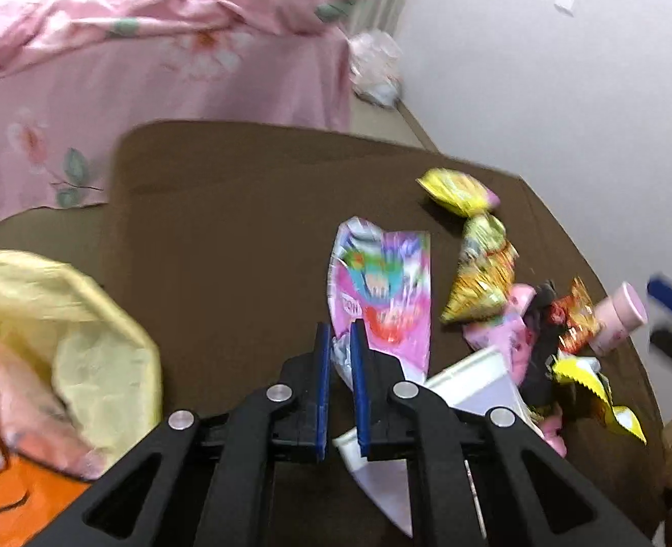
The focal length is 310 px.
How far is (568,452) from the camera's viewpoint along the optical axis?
156mm

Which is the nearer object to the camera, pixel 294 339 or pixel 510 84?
pixel 294 339

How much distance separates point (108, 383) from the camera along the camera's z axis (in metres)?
0.099

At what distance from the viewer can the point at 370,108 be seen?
1.545 meters

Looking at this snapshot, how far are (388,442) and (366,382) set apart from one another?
2.0 centimetres

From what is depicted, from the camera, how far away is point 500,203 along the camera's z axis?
0.349 meters

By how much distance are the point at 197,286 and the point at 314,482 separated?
0.112 meters

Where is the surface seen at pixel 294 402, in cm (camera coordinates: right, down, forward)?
(-1.1, 3.4, 7.6)

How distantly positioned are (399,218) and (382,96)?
1626 millimetres

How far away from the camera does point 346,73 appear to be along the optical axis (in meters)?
0.395

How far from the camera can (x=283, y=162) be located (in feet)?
0.810

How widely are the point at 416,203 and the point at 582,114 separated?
31.95 inches

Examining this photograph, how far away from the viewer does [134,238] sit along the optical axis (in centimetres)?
15.7

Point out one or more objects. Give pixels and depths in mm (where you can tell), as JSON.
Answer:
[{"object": "brown table", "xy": [218, 217], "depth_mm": 189}, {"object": "bed", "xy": [85, 59]}]

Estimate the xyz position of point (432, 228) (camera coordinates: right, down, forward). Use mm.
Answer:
(83, -38, 258)

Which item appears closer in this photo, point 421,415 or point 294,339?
point 421,415

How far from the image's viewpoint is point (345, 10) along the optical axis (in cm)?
24.9

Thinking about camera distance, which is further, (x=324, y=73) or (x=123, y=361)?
(x=324, y=73)
